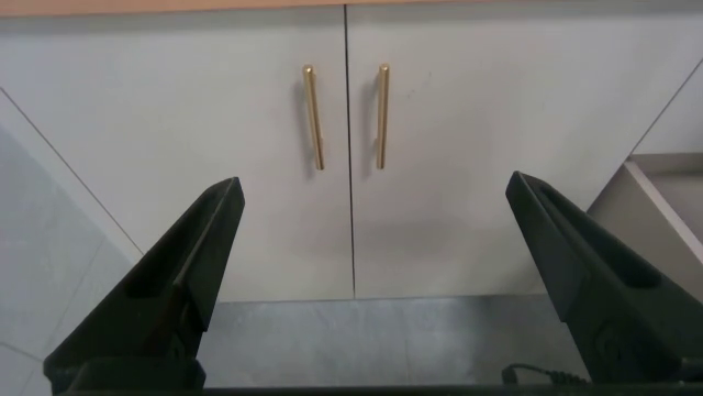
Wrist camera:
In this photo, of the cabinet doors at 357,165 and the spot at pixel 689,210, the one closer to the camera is the cabinet doors at 357,165.
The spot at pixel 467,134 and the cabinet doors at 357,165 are 0.149 meters apart.
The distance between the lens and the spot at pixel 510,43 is 0.365 meters.
